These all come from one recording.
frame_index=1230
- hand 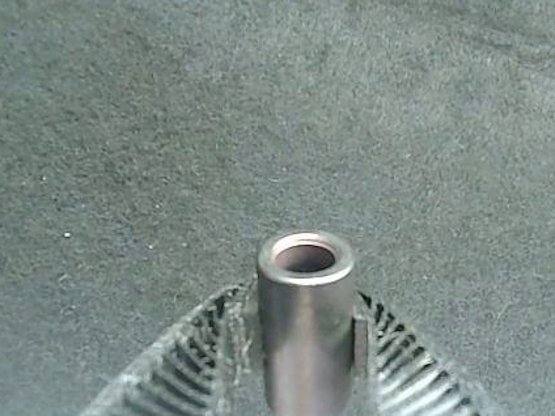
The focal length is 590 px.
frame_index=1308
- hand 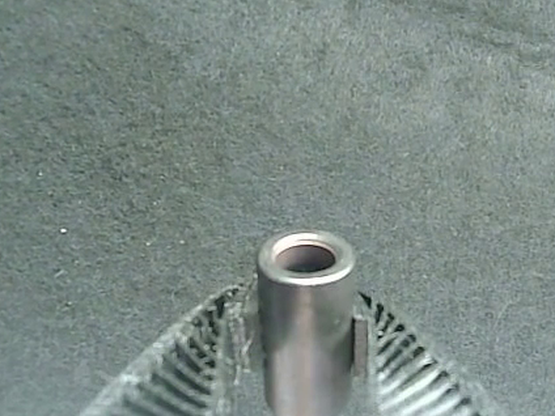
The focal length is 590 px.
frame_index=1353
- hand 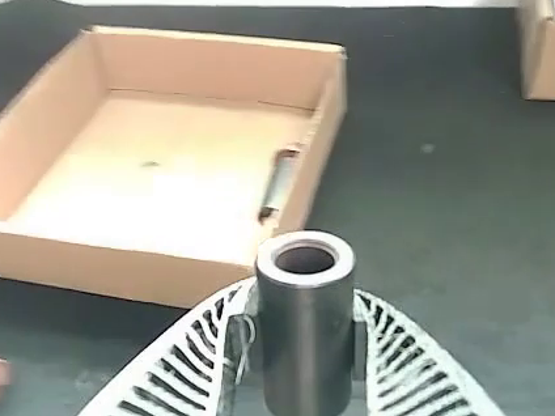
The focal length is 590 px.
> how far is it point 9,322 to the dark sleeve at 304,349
~222 mm
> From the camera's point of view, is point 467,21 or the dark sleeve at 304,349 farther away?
My answer is point 467,21.
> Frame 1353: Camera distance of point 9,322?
About 291 mm.
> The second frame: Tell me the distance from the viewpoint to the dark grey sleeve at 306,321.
The dark grey sleeve at 306,321 sits about 111 mm away.
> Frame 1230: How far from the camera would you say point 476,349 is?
Close to 193 mm.
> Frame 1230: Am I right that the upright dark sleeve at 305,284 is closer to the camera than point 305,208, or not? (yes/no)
Yes.
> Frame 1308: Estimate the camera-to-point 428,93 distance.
That's 193 mm.
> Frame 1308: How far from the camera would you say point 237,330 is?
About 115 mm from the camera.
